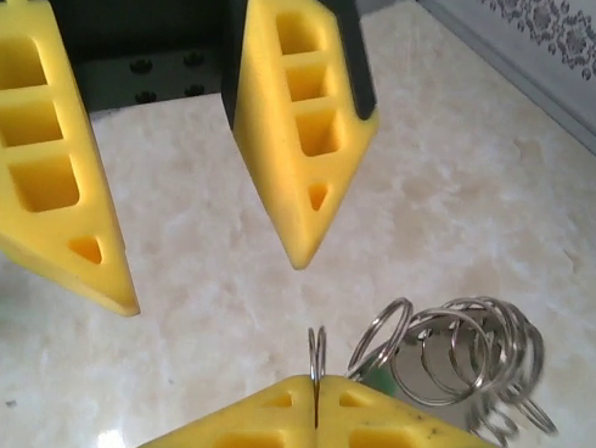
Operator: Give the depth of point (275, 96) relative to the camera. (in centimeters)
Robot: Point (275, 96) sits about 10.6 cm away.
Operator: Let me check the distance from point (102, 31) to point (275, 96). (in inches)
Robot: About 2.3 in apart.
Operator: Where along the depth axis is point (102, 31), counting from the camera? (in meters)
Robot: Depth: 0.130 m.
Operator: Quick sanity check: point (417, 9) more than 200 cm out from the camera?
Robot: no
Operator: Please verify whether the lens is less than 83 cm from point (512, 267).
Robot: yes
